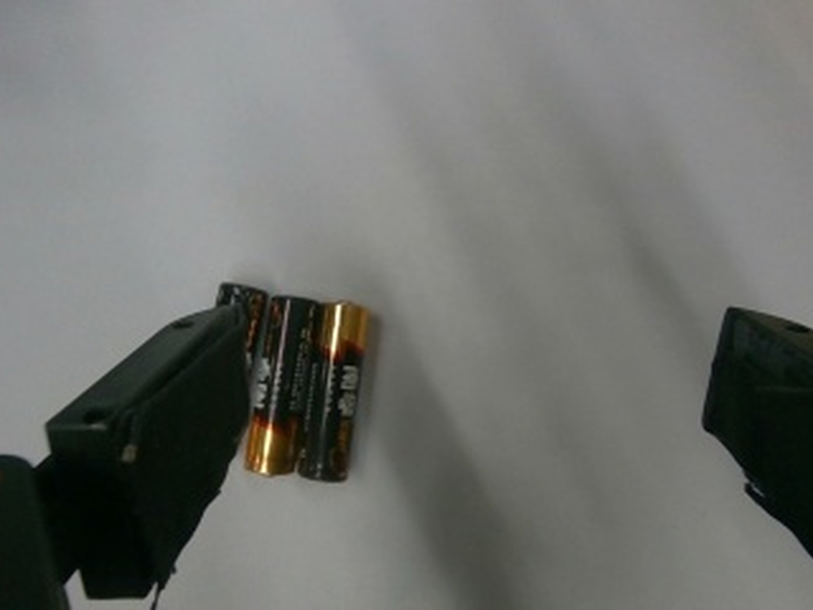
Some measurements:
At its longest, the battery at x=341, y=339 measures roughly 5 cm.
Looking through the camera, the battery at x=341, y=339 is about 16 cm away.
